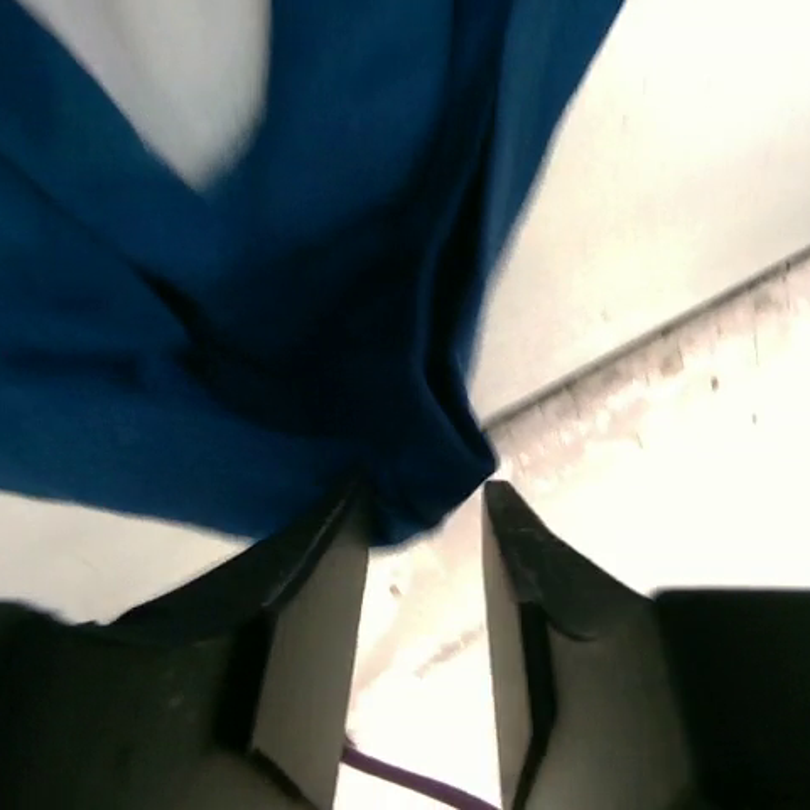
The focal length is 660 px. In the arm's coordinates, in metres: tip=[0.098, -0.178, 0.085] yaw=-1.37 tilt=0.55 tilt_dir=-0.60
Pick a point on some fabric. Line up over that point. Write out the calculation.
Fabric: at (140, 345)
Where the gripper would land: (368, 411)
Offset right in the image ≈ -0.054 m
Offset up in the image ≈ 0.020 m
Image right, in the arm's axes = (cos(yaw), sin(yaw)) = (cos(-1.37), sin(-1.37)) = (0.199, -0.980)
Image up, in the arm's axes = (-sin(yaw), cos(yaw)) = (0.980, 0.199)
Move = offset right × image right + offset up × image up = -0.054 × (0.199, -0.980) + 0.020 × (0.980, 0.199) = (0.009, 0.057) m
Target = tip + move = (0.098, -0.178) + (0.009, 0.057) = (0.107, -0.121) m
Distance to move = √(0.009² + 0.057²) = 0.058 m
Lined up already (within 0.02 m)? 0.058 ≥ 0.02, so no
